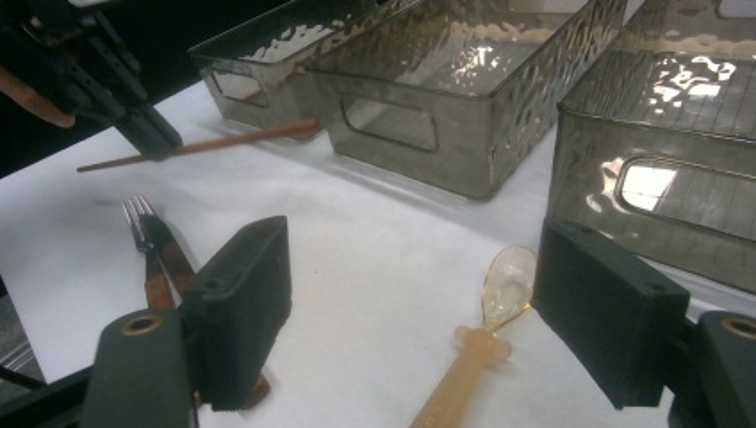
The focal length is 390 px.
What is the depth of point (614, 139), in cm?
17.1
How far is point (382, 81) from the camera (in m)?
0.24
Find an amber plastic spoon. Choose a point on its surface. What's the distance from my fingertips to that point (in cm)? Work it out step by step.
Where the fingertips would meet: at (408, 236), depth ≈ 11.2 cm
Amber plastic spoon: at (498, 289), depth ≈ 20.8 cm
Forward = object depth - fingertip depth = 20.8 - 11.2 = 9.6 cm
Right of the fingertips ≈ 5.6 cm
Down from the fingertips ≈ 3.4 cm
Distance = sqrt(forward^2 + right^2 + down^2) = sqrt(9.6^2 + 5.6^2 + 3.4^2) = 11.6 cm
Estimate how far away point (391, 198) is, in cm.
28.0
